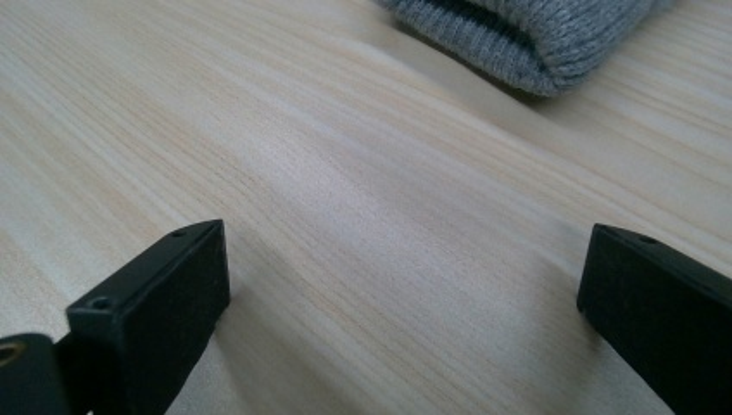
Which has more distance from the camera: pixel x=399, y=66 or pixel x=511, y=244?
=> I think pixel x=399, y=66.
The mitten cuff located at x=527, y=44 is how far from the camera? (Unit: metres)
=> 0.118 m from the camera.
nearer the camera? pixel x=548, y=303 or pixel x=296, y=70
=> Closer: pixel x=548, y=303
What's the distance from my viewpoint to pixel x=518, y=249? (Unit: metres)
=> The depth is 0.106 m.
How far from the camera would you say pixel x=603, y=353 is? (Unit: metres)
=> I'd estimate 0.093 m.
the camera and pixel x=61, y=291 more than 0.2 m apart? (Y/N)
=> N
